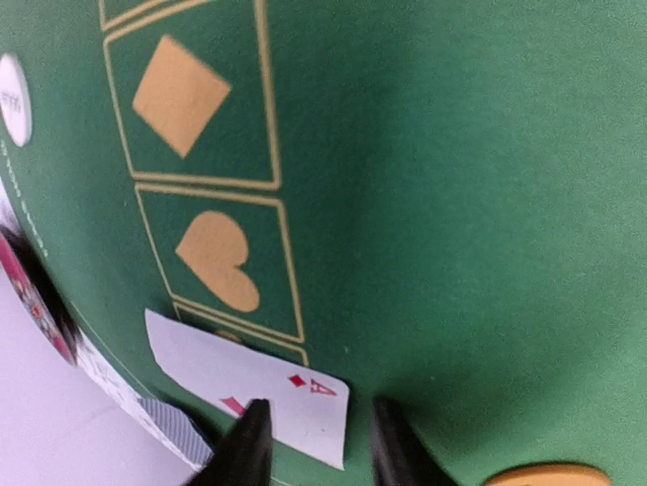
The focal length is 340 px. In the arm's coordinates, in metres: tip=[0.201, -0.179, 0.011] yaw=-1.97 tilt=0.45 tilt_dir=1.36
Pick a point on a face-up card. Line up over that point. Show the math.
Face-up card: at (229, 375)
Where the gripper would land: (330, 397)
Offset right in the picture ~ -0.041 m
Offset up in the picture ~ -0.012 m, after correcting for the viewing angle (in raw pixels, the point is above the landing spot)
Picture right, in the arm's axes = (cos(yaw), sin(yaw)) = (cos(-1.97), sin(-1.97)) = (-0.389, -0.921)
Picture up, in the arm's axes = (-sin(yaw), cos(yaw)) = (0.921, -0.389)
Move = offset right * picture right + offset up * picture up = -0.041 * (-0.389, -0.921) + (-0.012) * (0.921, -0.389) = (0.005, 0.042) m
Target = tip + move = (0.201, -0.179) + (0.005, 0.042) = (0.206, -0.137) m
Distance to move = sqrt(0.005**2 + 0.042**2) = 0.042 m
Lined up already (within 0.02 m)? 0.042 >= 0.02, so no
